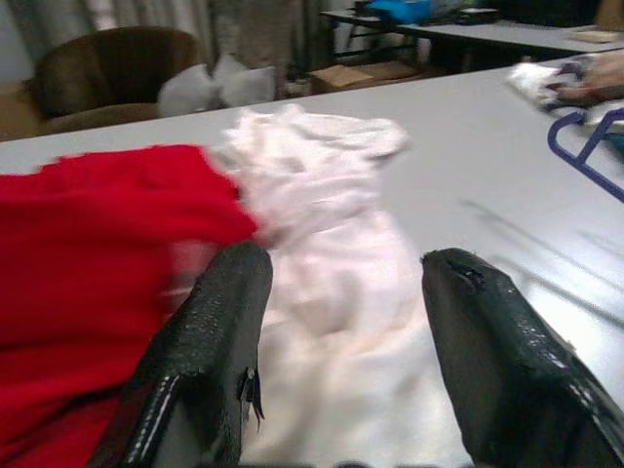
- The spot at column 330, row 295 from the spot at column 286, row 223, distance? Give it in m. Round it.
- approximately 0.10 meters
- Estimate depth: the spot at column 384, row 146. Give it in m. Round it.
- approximately 0.49 meters
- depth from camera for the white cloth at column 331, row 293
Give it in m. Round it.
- approximately 0.24 meters
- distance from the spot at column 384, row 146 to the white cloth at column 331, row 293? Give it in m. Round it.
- approximately 0.31 meters
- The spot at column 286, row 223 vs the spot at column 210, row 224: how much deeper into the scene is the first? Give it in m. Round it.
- approximately 0.09 meters
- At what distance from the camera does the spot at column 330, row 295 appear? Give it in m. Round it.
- approximately 0.23 meters
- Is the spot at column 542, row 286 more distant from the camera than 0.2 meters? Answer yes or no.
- yes
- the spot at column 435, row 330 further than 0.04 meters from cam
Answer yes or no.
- yes
